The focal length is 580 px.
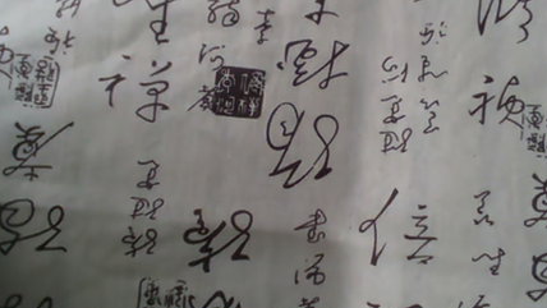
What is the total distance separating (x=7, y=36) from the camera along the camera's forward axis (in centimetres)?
35.8

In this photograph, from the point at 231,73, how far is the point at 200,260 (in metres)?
0.113

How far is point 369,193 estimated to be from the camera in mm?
338

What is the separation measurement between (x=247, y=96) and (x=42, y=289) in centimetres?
16.2

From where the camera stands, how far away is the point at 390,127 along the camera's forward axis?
1.128 ft

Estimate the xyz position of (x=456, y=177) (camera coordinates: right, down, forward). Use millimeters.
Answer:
(109, 14, 338)

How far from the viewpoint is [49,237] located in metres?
0.342

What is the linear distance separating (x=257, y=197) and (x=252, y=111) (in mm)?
52

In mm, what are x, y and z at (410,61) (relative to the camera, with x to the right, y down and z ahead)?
(84, -56, 348)

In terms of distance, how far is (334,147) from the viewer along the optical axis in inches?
13.51

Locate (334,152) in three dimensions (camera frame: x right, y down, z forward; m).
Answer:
(0.036, -0.001, 0.343)

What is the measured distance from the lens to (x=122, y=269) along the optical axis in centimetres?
33.8

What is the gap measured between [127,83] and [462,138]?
0.668 feet

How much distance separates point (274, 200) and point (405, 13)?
0.458 feet

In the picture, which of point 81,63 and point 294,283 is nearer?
point 294,283

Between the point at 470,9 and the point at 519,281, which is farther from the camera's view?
the point at 470,9

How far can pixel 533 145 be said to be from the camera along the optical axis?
0.339 m

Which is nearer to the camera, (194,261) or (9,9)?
(194,261)

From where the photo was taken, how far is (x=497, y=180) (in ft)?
1.105

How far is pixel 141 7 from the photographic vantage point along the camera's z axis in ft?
1.174

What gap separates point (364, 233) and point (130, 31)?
0.610ft
